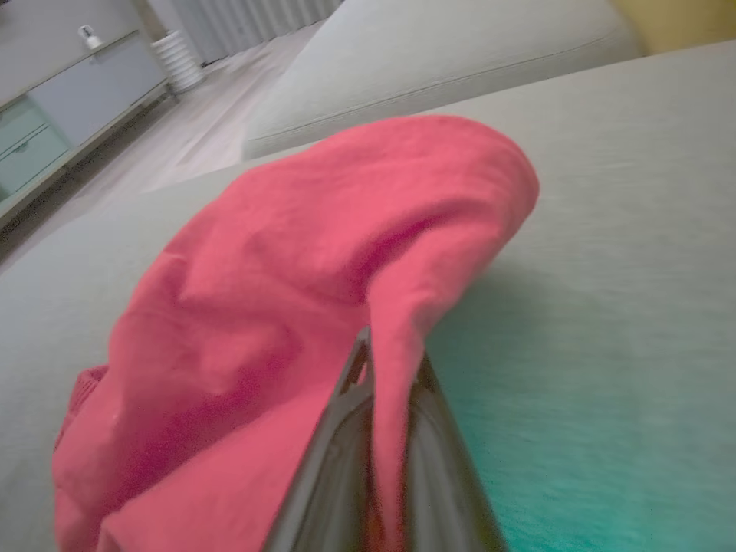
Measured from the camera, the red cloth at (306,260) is 4 inches away.
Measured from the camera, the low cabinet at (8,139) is 73 inches away.
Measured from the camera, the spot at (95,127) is 89 inches away.
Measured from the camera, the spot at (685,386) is 4 inches away.
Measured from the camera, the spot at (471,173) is 4 inches away.
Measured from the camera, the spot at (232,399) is 4 inches away.
